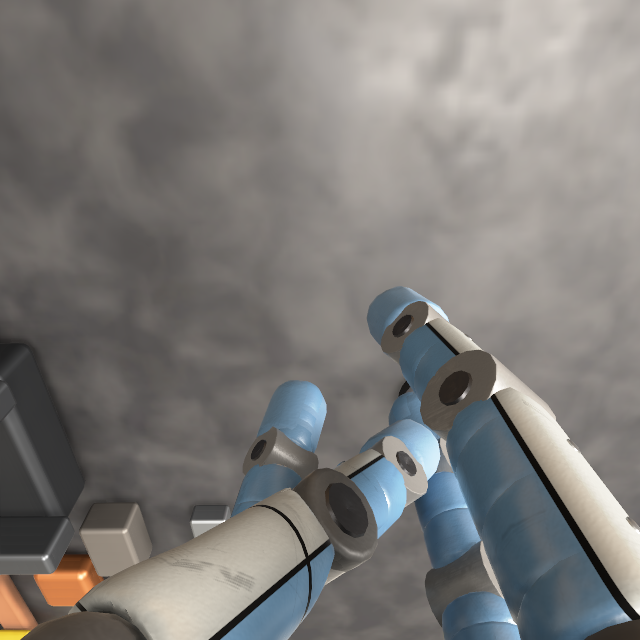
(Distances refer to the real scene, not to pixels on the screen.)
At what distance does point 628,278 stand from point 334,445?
0.225 metres

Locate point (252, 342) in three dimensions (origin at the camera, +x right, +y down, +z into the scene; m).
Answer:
(-0.045, 0.015, 0.332)

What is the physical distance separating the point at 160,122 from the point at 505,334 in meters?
0.241

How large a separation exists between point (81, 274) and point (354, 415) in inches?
8.07

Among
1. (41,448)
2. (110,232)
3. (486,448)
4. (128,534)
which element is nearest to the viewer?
(486,448)

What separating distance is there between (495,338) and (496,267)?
0.167 feet

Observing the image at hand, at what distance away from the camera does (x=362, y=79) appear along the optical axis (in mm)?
251

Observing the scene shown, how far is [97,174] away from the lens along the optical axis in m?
0.279

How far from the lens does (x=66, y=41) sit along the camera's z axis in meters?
0.246

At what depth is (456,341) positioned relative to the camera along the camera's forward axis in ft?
0.284

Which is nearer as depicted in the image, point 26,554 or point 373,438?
point 373,438

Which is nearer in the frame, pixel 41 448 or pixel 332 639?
pixel 41 448

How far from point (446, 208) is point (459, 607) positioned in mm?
227

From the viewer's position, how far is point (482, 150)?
0.266 meters

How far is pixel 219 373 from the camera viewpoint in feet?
1.134

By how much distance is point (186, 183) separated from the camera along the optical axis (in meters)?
0.280

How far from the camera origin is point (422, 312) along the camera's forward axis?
0.100m

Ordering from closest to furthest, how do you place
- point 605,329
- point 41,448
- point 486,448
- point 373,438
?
point 486,448 < point 373,438 < point 605,329 < point 41,448

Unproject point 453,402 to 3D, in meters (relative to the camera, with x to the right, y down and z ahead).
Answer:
(0.020, 0.012, 0.074)

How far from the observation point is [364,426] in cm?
36.6

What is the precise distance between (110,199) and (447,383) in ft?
0.862

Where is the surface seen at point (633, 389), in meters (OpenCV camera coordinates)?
(0.215, 0.048, 0.342)

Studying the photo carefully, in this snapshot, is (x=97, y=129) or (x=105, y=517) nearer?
(x=97, y=129)
